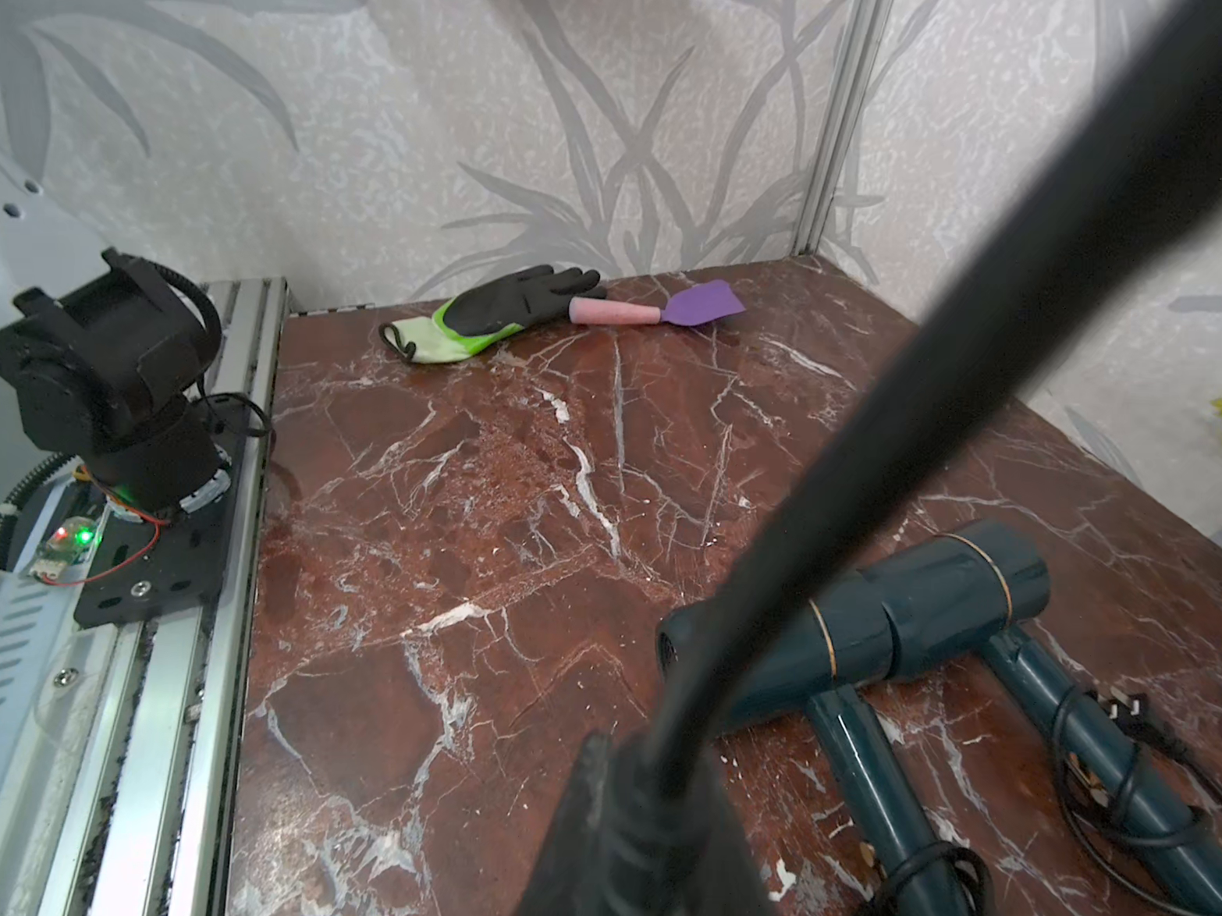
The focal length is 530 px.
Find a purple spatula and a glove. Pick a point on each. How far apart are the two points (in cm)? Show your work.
Purple spatula: pixel (705, 301), depth ~ 61.4 cm
Glove: pixel (523, 298), depth ~ 57.5 cm
Difference across the image ~ 20.4 cm
Depth difference = 61.4 - 57.5 = 3.9 cm
Distance = sqrt(difference across the image**2 + depth difference**2) = sqrt(20.4**2 + 3.9**2) = 20.8 cm
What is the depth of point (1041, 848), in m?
0.273
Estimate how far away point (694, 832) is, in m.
0.067
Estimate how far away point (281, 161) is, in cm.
54.4
